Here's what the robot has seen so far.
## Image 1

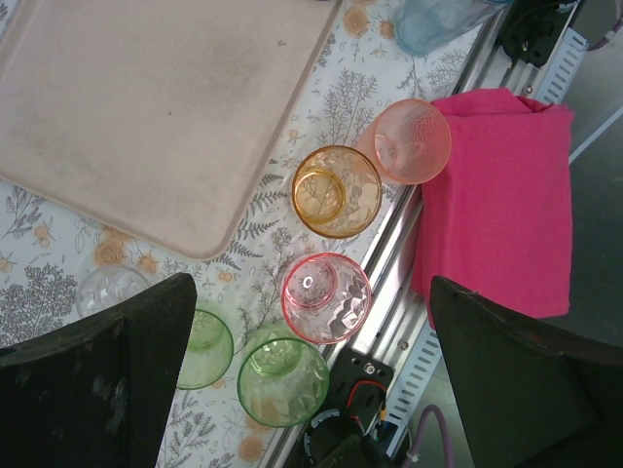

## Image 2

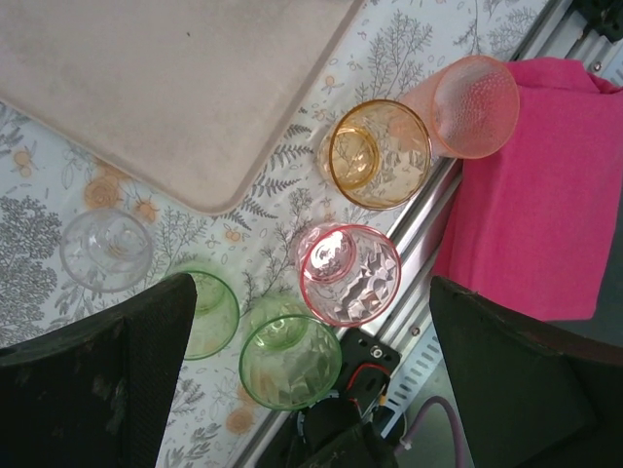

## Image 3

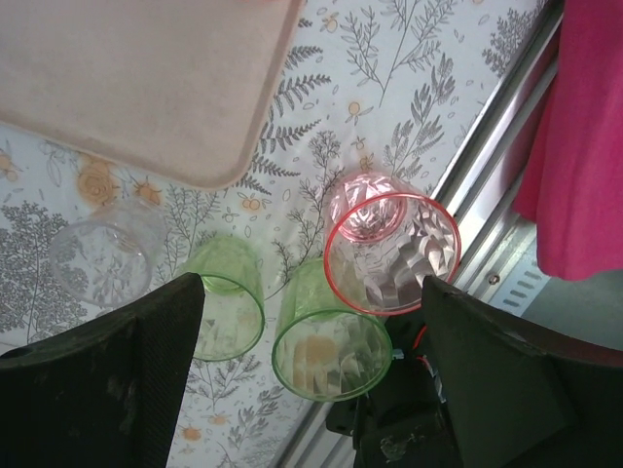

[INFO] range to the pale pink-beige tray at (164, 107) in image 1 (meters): 0.391
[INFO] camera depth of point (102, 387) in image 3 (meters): 0.079
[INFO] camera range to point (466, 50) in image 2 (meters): 0.383
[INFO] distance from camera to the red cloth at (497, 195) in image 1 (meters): 0.415
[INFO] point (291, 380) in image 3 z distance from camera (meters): 0.275
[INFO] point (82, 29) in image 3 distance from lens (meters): 0.246
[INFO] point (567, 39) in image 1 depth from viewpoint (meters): 0.481
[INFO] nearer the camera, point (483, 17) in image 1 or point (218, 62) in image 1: point (483, 17) in image 1
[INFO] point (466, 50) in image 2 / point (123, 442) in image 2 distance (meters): 0.428
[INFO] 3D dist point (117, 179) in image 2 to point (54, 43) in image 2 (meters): 0.117
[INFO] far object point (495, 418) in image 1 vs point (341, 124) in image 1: point (341, 124) in image 1
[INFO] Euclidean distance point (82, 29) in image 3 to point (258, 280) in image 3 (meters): 0.203
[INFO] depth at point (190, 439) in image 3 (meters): 0.423
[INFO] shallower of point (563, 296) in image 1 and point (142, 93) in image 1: point (142, 93) in image 1
